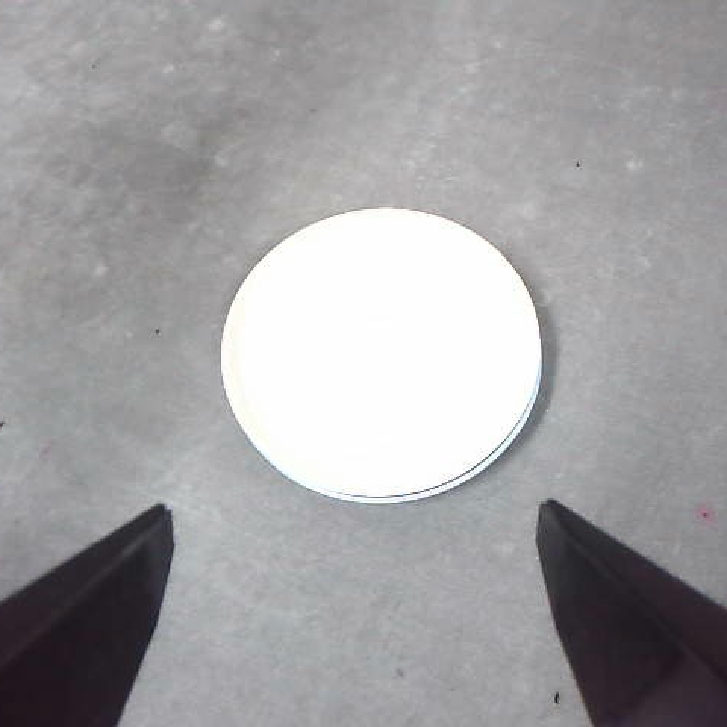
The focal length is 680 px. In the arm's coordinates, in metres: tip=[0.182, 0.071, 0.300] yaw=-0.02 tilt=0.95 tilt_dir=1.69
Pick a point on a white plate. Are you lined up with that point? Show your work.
White plate: at (382, 352)
Where the gripper would land if lowered vertically: (446, 707)
Gap right in the picture ≈ -0.029 m
Gap up in the picture ≈ 0.212 m
Picture right, in the arm's axes = (cos(yaw), sin(yaw)) = (cos(-0.02), sin(-0.02)) = (1.000, -0.020)
Picture up, in the arm's axes = (-sin(yaw), cos(yaw)) = (0.020, 1.000)
Move = gap right × picture right + gap up × picture up = -0.029 × (1.000, -0.020) + 0.212 × (0.020, 1.000) = (-0.025, 0.213) m
Goal = tip + move = (0.182, 0.071) + (-0.025, 0.213) = (0.157, 0.284) m
Length of the move = √((-0.025)² + 0.213²) = 0.214 m
Lined up (within 0.02 m)? 0.214 ≥ 0.02, so no
